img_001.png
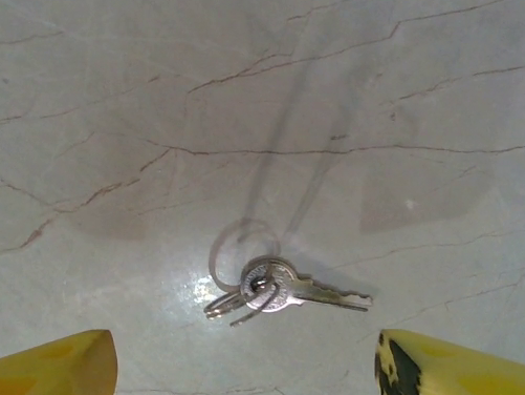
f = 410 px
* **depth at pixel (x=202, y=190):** 10.9 cm.
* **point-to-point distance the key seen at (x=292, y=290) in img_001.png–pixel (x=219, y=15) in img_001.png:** 7.7 cm.
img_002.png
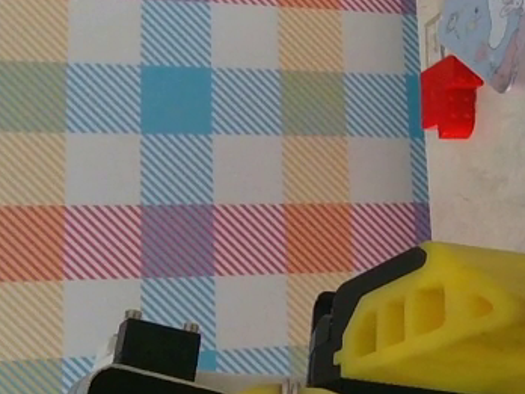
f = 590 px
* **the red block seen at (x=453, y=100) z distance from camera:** 58.5 cm.
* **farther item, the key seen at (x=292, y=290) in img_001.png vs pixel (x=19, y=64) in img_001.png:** The key seen at (x=292, y=290) in img_001.png.
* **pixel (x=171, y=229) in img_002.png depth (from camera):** 71.9 cm.
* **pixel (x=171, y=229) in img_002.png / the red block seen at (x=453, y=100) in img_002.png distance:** 35.5 cm.
